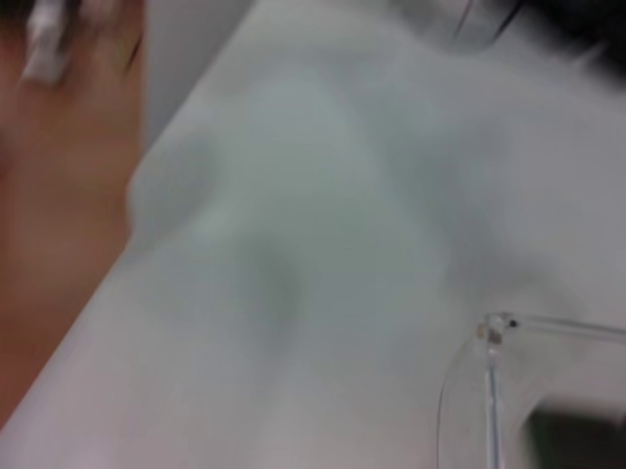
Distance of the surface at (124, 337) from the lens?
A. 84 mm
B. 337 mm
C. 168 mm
B
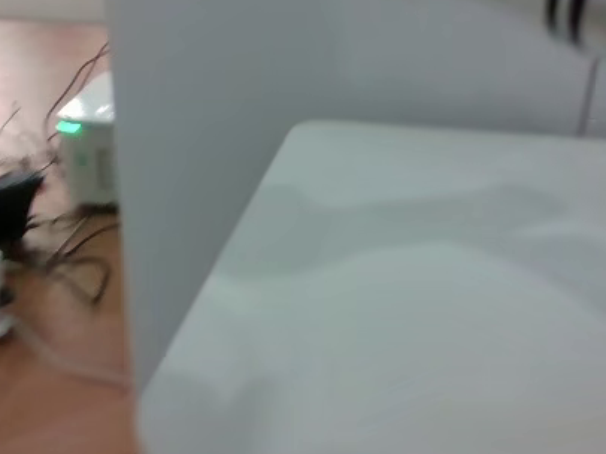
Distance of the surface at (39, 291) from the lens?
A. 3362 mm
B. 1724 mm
B
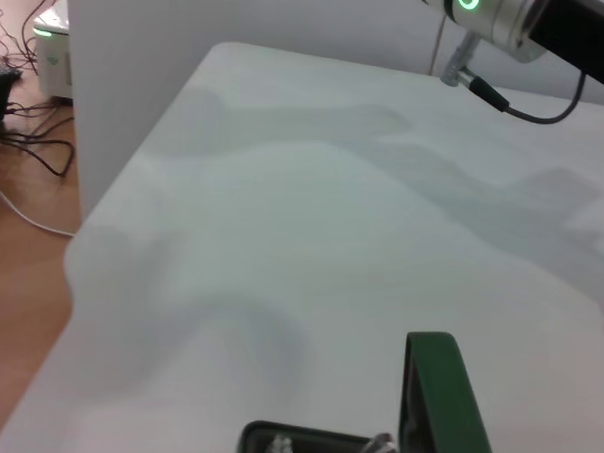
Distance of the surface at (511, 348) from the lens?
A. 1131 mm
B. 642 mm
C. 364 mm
C
